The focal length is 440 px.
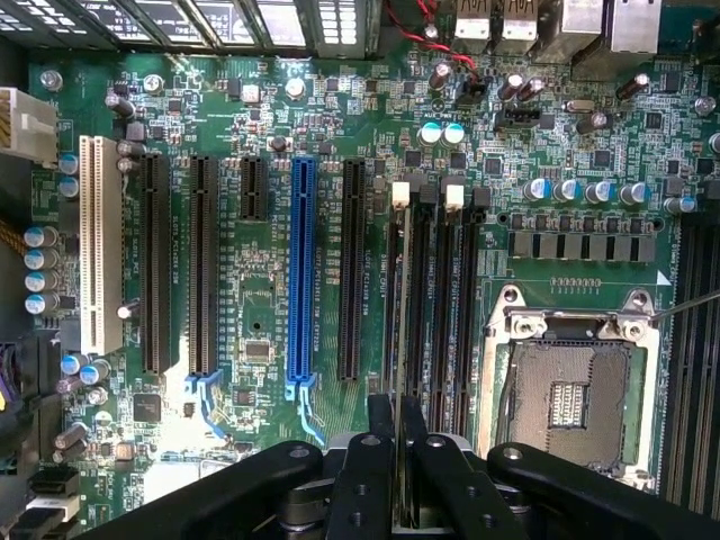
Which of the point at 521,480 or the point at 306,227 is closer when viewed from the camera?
the point at 521,480

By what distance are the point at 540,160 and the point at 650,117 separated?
0.049 meters

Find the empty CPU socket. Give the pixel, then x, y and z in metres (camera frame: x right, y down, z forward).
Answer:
(568, 388), at (0.090, 0.049, 0.190)

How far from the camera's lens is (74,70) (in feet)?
0.590

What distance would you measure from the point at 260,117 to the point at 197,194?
1.62 inches

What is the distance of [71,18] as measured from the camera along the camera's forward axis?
15.5cm

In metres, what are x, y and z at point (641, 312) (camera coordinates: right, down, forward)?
(0.121, 0.016, 0.188)

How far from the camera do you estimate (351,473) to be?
0.092 metres

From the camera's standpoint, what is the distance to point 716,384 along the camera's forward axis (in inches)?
7.49

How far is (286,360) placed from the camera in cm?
18.9

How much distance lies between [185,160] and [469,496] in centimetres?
16.3

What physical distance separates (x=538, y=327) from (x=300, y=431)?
111 mm

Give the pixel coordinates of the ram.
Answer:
[399, 336]

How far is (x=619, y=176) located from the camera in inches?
7.25

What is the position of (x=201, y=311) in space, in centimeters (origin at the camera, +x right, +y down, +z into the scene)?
(-6.5, 1.5, 18.2)

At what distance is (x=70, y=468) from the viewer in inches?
7.48

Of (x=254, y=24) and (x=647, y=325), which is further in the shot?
(x=647, y=325)

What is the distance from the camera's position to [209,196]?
0.174 m
